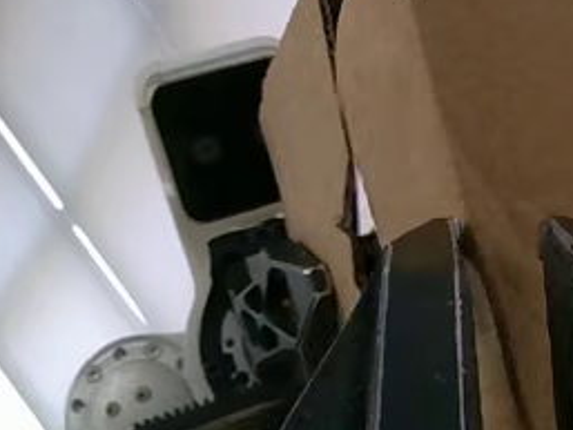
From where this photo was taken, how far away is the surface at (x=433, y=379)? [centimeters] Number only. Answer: 6.7
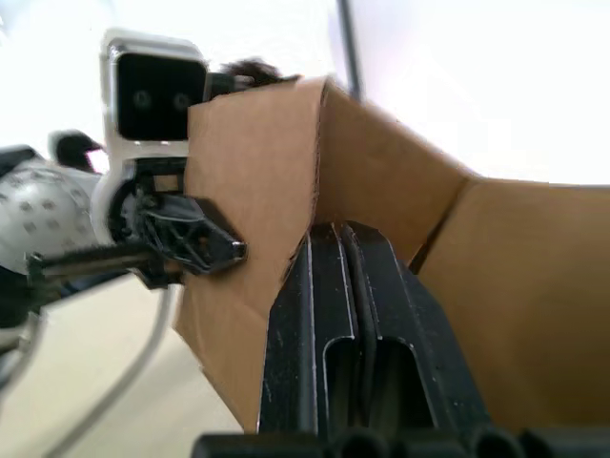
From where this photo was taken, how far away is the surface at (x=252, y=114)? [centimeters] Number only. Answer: 11.3
